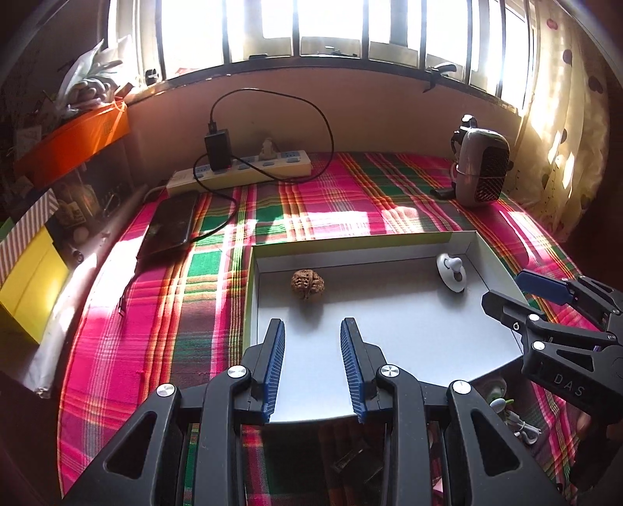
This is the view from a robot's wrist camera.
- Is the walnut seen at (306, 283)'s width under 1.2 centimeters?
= no
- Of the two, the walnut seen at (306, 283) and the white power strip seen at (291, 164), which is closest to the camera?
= walnut
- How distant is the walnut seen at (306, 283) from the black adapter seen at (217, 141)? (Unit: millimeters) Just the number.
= 304
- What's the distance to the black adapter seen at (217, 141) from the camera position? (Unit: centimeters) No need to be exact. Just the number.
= 34
